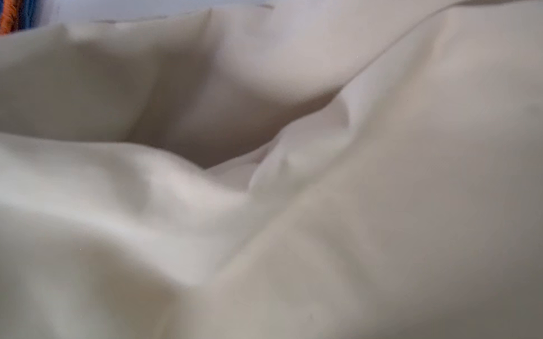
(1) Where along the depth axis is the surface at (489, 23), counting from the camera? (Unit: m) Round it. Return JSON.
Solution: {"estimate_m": 0.10}
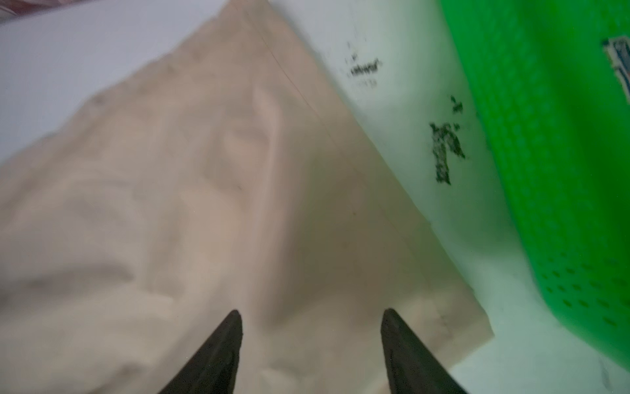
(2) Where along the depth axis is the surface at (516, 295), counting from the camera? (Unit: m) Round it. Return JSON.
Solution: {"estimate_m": 0.15}
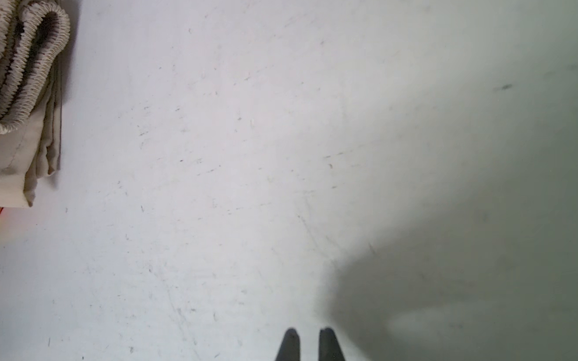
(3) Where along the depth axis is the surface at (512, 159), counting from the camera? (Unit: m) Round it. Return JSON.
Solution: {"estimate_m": 0.07}
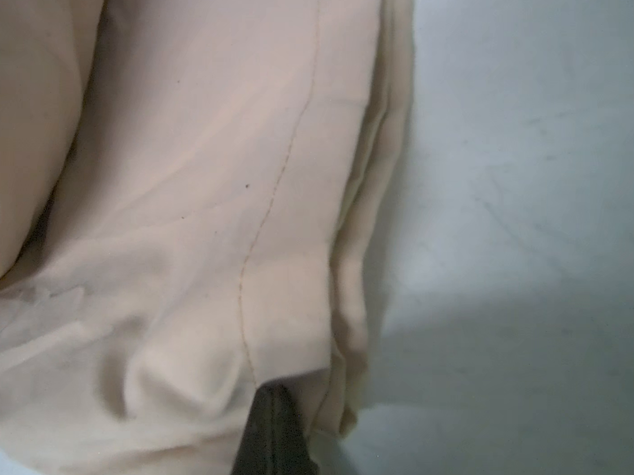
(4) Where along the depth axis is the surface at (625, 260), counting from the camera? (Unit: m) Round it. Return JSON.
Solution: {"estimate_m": 0.08}
